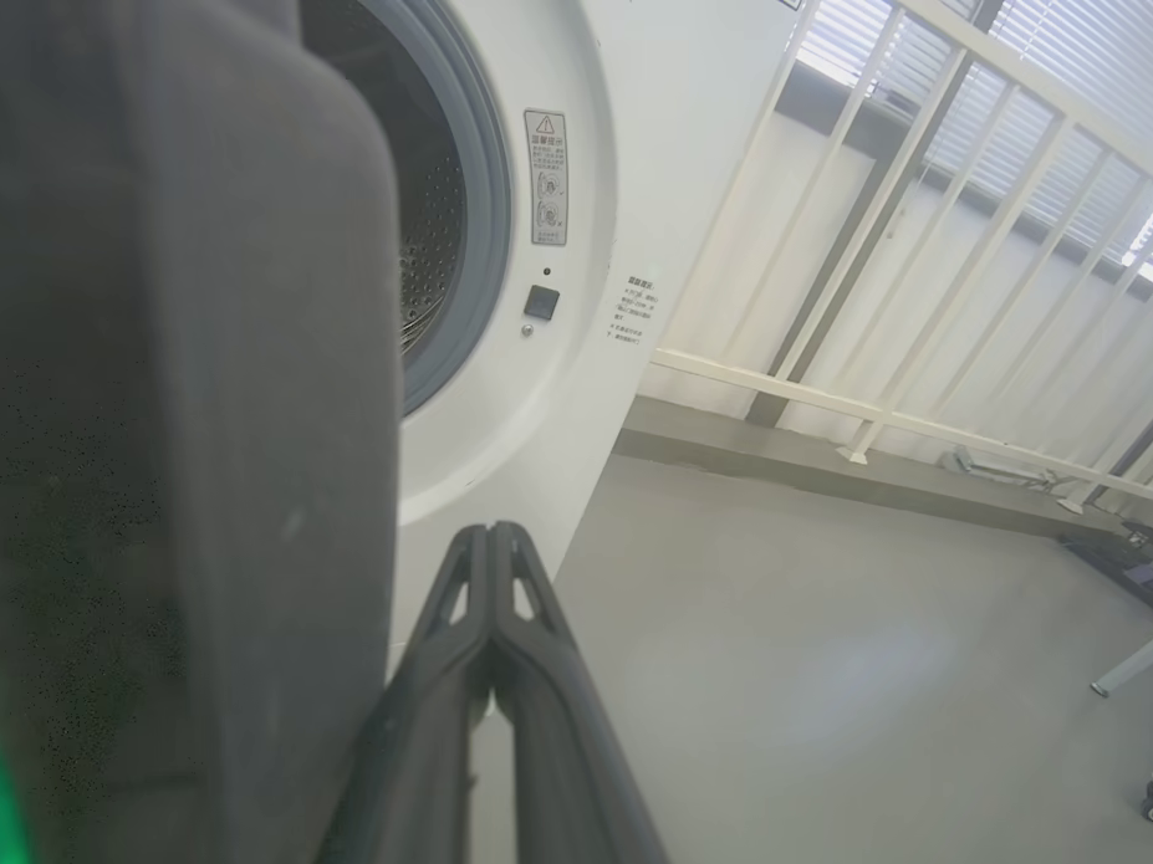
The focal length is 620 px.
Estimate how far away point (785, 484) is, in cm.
157.5
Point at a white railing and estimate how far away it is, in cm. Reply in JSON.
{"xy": [1071, 356], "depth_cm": 163.8}
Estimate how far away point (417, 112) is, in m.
0.372
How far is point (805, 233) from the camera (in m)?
1.380
